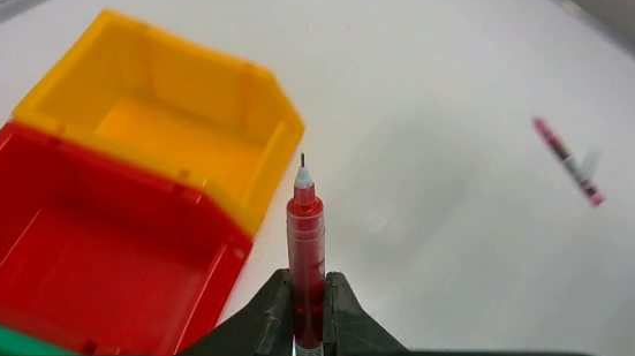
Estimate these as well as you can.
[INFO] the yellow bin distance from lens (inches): 16.2
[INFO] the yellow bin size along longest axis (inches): 7.1
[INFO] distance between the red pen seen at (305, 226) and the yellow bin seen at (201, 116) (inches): 13.1
